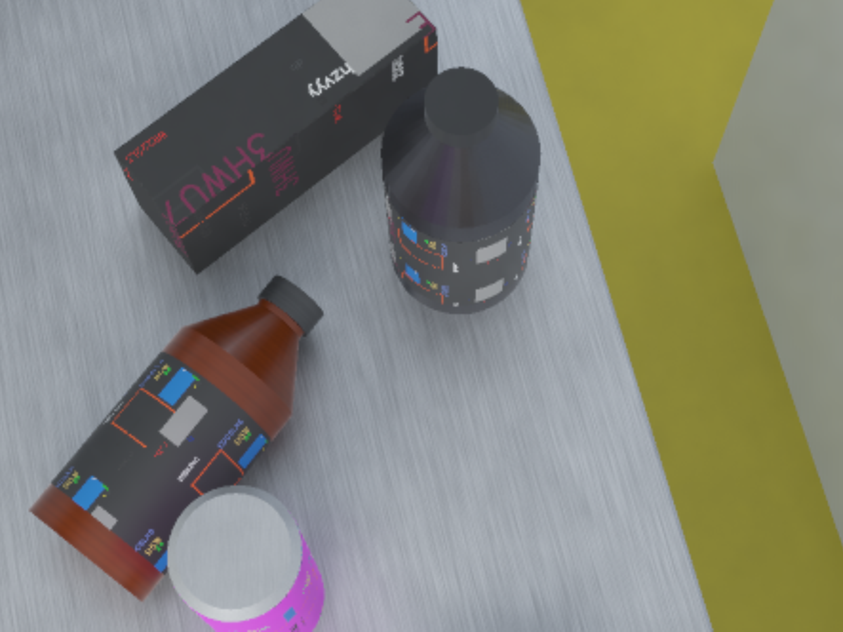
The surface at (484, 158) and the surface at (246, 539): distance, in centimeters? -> about 18 cm
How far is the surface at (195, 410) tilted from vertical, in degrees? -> about 81 degrees
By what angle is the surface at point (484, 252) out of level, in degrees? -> about 90 degrees
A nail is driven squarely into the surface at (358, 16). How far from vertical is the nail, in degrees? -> about 0 degrees
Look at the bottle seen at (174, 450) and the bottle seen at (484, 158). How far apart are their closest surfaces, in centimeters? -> about 4 cm
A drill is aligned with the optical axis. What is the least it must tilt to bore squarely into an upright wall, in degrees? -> about 73 degrees
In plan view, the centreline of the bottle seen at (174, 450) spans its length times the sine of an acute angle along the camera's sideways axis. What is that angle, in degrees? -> about 41 degrees
